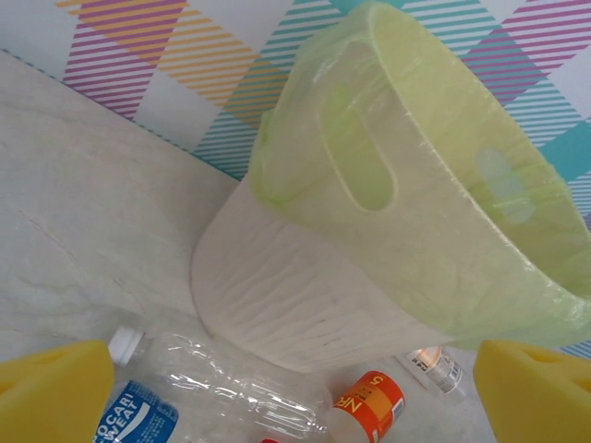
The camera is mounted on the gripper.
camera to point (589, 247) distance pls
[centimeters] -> 29.0 centimeters
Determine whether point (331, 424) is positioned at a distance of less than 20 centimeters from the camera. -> no
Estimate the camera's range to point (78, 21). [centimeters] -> 38.4 centimeters
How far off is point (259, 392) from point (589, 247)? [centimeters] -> 32.8 centimeters
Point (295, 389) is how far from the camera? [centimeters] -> 39.7 centimeters
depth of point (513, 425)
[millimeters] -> 79 millimeters
